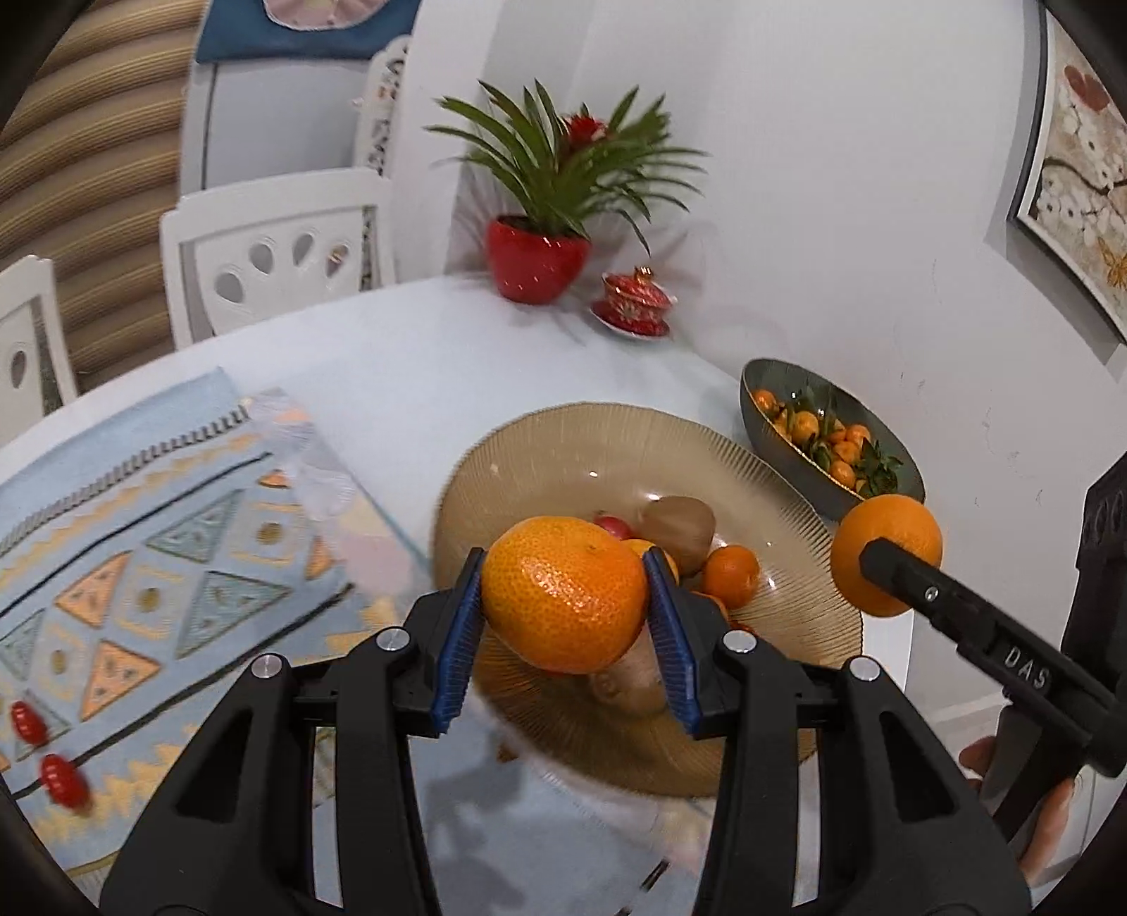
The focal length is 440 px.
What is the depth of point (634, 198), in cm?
57.0
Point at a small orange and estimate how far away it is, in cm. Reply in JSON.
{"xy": [730, 580], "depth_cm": 26.3}
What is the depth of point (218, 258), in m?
0.399
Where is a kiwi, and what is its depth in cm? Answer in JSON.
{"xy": [678, 523], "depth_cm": 28.2}
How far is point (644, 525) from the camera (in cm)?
29.2
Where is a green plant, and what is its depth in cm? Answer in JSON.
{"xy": [573, 170], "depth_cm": 47.5}
